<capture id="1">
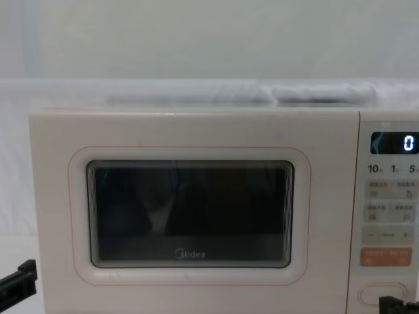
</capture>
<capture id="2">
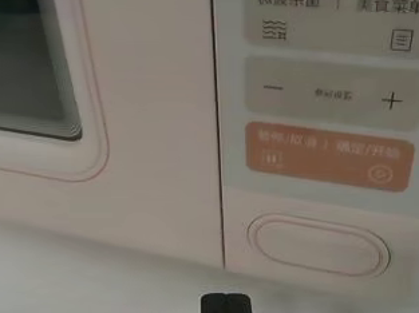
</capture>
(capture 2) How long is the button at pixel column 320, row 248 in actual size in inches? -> 2.2 inches
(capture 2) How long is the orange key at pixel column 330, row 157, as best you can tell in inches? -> 2.3 inches
